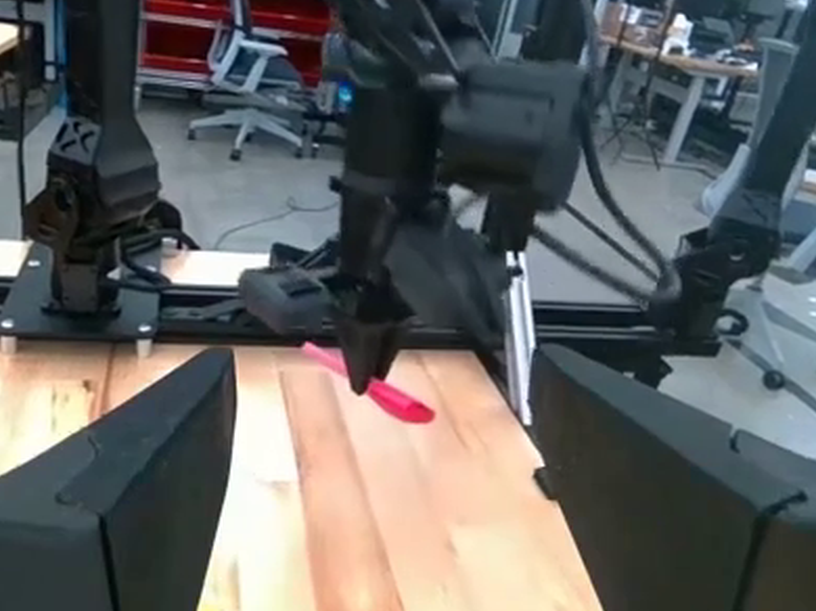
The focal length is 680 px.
required lateral move for the pink marker at (394, 402) ... Right.
TCP to the pink marker at (394, 402) along tool axis ... 37.6 centimetres.
required vertical end effector shift to the pink marker at (394, 402), wrist frame ... 23.5 centimetres down.
